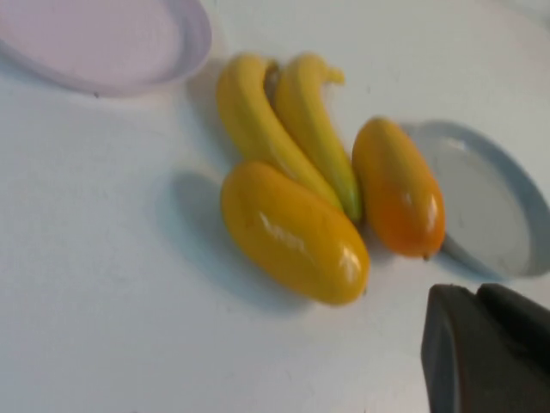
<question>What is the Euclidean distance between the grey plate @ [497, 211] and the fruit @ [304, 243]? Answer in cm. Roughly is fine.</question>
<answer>28</answer>
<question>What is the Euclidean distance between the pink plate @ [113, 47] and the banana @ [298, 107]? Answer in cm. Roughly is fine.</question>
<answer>15</answer>
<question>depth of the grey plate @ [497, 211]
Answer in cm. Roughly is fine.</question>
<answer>51</answer>
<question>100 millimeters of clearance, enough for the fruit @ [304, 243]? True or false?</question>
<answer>True</answer>
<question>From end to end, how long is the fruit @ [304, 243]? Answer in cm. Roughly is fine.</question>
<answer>11</answer>
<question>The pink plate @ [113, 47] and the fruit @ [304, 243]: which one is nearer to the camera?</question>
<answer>fruit</answer>
